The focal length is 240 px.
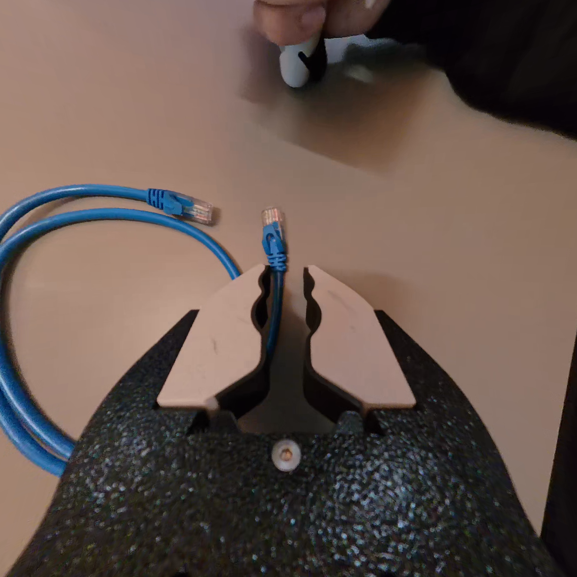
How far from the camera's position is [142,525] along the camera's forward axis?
40 millimetres

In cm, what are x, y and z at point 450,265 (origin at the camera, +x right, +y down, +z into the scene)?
(10.8, -1.5, 16.1)

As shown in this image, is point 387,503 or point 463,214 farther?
point 463,214

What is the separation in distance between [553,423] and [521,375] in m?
0.035

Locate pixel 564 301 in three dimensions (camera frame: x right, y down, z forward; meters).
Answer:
(0.187, 0.009, 0.163)

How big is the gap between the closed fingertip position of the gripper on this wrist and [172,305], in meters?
0.073

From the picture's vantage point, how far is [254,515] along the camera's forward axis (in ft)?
0.135

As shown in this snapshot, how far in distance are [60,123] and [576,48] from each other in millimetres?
308

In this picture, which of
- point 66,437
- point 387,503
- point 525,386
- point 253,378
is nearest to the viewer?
point 387,503

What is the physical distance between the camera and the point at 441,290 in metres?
0.159

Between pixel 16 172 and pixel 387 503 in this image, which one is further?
pixel 16 172

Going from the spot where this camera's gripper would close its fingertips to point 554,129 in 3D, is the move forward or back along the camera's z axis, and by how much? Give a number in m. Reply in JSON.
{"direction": "forward", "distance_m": 0.034}

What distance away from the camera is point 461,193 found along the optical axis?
16.7 centimetres

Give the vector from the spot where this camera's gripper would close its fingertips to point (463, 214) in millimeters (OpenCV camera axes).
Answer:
(120, -40, 22)

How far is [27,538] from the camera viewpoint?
12.7cm

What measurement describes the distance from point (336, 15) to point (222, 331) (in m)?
0.184

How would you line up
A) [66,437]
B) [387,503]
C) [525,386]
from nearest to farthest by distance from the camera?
1. [387,503]
2. [66,437]
3. [525,386]

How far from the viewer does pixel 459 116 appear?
17.3 centimetres

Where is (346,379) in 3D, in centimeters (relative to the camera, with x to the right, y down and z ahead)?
(1.6, 2.6, 6.8)

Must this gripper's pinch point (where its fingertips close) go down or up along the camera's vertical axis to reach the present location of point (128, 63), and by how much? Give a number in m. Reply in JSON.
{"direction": "up", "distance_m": 0.137}

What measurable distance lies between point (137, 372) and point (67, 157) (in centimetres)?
16.2

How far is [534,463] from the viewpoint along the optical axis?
15.0 centimetres

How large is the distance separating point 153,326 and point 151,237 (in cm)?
5.4

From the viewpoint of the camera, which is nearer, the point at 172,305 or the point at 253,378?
the point at 253,378

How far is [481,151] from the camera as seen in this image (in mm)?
171

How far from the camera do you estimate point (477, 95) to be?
0.553ft

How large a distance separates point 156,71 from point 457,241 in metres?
0.231
